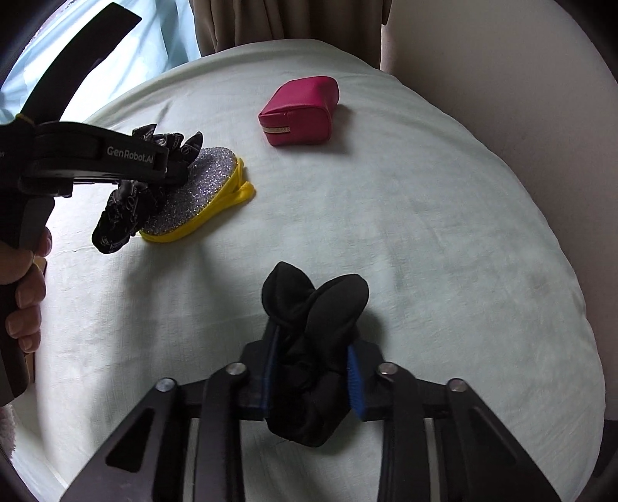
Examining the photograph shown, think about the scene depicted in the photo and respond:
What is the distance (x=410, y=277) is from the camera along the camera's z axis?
0.446ft

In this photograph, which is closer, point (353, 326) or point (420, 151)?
point (353, 326)

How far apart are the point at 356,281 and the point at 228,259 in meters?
0.084

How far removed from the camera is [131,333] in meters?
0.124

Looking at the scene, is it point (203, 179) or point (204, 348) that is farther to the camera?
point (203, 179)

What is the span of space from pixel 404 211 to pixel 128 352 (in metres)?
0.219

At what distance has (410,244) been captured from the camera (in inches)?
5.80

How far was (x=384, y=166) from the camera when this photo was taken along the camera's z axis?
184mm

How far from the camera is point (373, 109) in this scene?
0.237 m

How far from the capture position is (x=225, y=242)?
154mm

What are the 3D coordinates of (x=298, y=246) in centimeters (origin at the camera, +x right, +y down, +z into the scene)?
(-0.7, -1.0, 15.0)

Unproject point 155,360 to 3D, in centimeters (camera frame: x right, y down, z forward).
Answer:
(-9.6, 6.1, 11.6)

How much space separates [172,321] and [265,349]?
79 mm

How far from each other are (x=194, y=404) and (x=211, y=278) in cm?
8.9

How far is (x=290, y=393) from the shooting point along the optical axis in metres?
0.092

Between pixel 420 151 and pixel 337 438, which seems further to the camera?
pixel 420 151

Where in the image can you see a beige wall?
(502,77)

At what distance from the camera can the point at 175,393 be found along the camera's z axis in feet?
0.207

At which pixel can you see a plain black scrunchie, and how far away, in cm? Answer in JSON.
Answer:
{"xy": [313, 309], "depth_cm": 10.3}

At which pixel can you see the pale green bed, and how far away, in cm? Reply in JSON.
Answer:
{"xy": [443, 231], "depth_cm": 15.1}
